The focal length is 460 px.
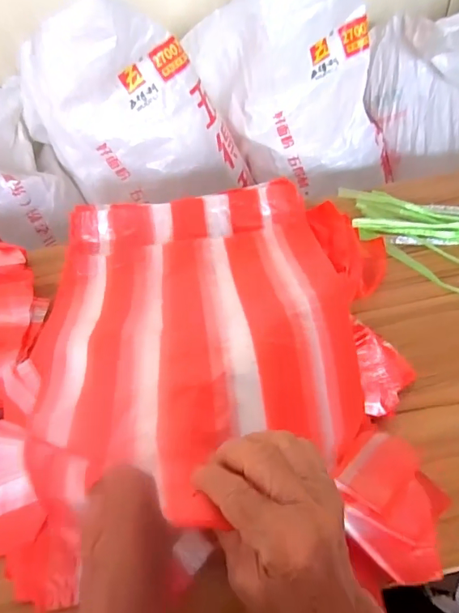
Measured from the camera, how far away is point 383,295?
57.4 cm

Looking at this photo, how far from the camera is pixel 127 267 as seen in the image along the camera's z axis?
55.4 cm

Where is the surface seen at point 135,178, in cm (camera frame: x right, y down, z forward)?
(-15.8, -21.5, 76.6)

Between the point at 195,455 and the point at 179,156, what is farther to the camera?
the point at 179,156

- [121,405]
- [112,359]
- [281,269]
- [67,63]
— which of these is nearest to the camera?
[121,405]

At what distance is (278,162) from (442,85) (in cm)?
32.5

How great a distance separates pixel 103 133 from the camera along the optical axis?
709 millimetres

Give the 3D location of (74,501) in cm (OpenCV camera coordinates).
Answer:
(-10.8, 13.6, 32.5)

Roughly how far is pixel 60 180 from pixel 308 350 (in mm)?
580

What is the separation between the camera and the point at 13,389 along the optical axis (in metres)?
0.430

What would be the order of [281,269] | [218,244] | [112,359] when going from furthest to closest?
[218,244]
[281,269]
[112,359]

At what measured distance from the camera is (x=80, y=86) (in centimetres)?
65.1

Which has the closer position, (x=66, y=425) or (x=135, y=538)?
(x=135, y=538)

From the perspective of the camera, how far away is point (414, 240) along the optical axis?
0.620 m

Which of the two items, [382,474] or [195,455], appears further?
[382,474]

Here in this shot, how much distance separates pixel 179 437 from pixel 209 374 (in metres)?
0.062

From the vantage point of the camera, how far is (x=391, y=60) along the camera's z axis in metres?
0.841

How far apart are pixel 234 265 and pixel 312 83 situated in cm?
46.2

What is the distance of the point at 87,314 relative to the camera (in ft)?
1.613

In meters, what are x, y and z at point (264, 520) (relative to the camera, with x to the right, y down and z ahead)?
(0.018, 0.113, 0.251)

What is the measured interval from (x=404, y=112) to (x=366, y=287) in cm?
48.6

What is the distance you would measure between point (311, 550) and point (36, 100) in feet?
2.307

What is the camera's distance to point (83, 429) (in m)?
0.348
